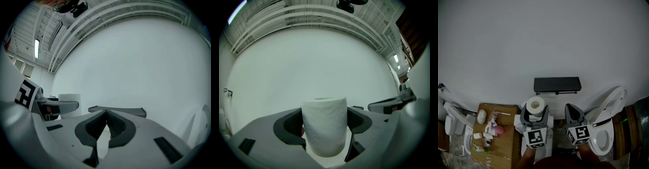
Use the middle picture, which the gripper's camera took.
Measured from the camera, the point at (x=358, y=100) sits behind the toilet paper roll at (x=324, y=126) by 27.9 cm.
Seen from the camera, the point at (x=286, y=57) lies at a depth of 35.5 cm.
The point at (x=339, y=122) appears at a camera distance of 7.2 cm.
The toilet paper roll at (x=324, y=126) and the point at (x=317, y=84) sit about 27.2 cm from each other.
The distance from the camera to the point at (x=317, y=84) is 32.6 cm.
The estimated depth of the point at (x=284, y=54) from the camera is 36.1 cm.
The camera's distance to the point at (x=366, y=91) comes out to 38.9 cm.
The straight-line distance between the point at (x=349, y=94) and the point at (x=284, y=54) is 67.4 cm.
